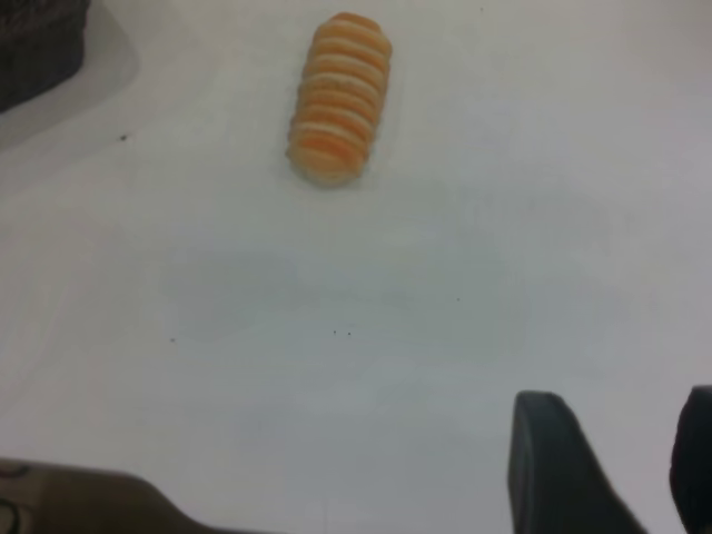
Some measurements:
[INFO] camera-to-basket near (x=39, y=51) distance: 18.8 in
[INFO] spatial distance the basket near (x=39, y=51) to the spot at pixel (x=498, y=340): 14.8 in
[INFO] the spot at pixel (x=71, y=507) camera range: 15.7 in
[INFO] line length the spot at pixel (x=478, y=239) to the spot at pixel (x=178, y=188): 8.6 in
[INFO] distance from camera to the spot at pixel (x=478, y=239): 18.9 in
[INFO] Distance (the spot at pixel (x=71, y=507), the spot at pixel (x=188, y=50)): 13.9 in
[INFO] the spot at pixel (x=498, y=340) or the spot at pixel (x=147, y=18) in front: the spot at pixel (x=498, y=340)
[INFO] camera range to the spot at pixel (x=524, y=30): 22.3 in
